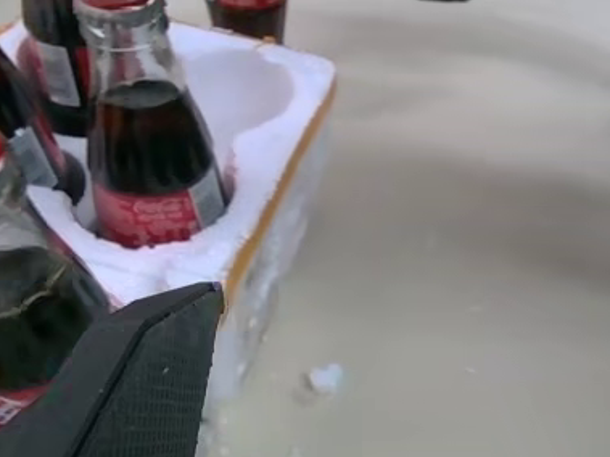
Guess how far the surface at (269, 198) is from the lens.
[a] 12.9 centimeters
[b] 27.5 centimeters
[c] 2.8 centimeters
[d] 6.1 centimeters
Answer: [b]
how far is it the surface at (269, 198) to the surface at (230, 420)
[a] 6.1 centimeters
[b] 10.8 centimeters
Answer: [b]
I'm trying to tell which is farther from the camera, the surface at (24, 264) or the surface at (293, 197).
[a] the surface at (24, 264)
[b] the surface at (293, 197)
Answer: [b]
For the surface at (16, 179) and the surface at (230, 420), whose distance to the camera is larger?
[a] the surface at (230, 420)
[b] the surface at (16, 179)
Answer: [a]
Give me the range from the camera to the surface at (488, 295).
[a] 35.4 centimeters
[b] 17.1 centimeters
Answer: [a]
Let me know the depth of the surface at (321, 255).
[a] 37.3 centimeters
[b] 18.7 centimeters
Answer: [a]
Give an estimate of the distance between the surface at (24, 264) and the surface at (321, 255).
[a] 12.5 centimeters
[b] 35.2 centimeters
[c] 21.0 centimeters
[d] 7.4 centimeters
Answer: [c]
